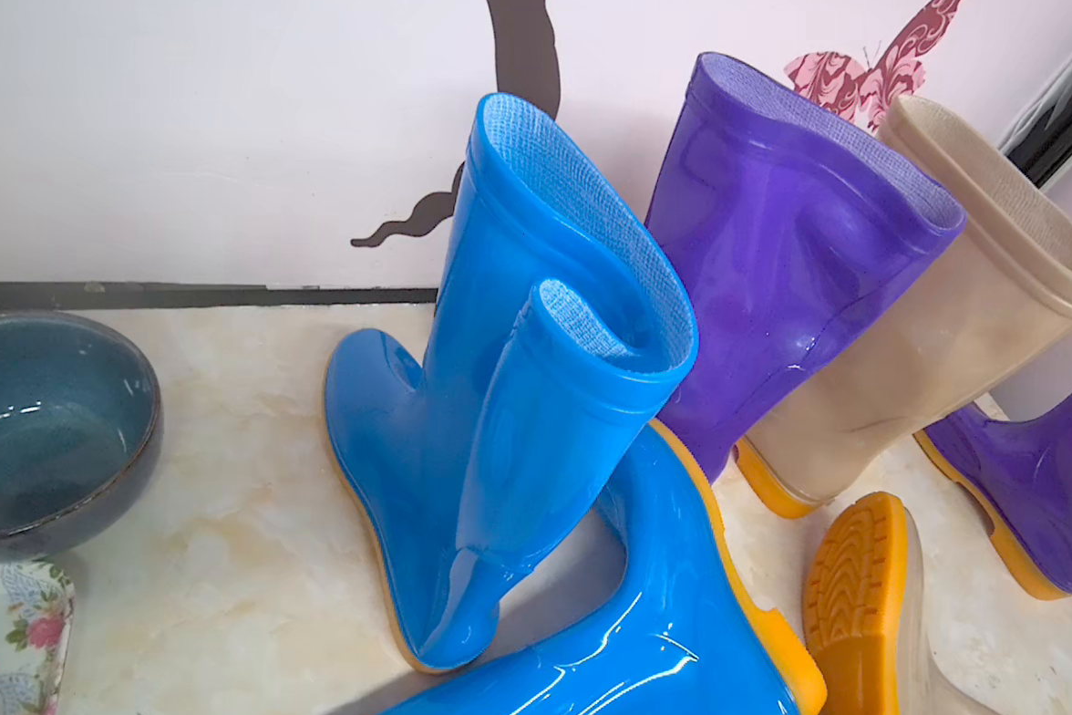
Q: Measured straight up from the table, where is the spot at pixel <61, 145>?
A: About 8.7 cm
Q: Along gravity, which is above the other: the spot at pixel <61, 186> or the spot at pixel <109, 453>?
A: The spot at pixel <61, 186>
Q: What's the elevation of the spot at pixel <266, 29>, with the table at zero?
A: About 16.9 cm
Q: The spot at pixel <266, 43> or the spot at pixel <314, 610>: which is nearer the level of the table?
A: The spot at pixel <314, 610>
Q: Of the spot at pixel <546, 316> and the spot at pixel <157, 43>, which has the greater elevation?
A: The spot at pixel <546, 316>
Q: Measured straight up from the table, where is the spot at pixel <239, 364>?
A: About 0.0 cm
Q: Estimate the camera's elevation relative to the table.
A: About 38.5 cm
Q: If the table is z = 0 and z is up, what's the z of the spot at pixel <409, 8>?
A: About 19.1 cm
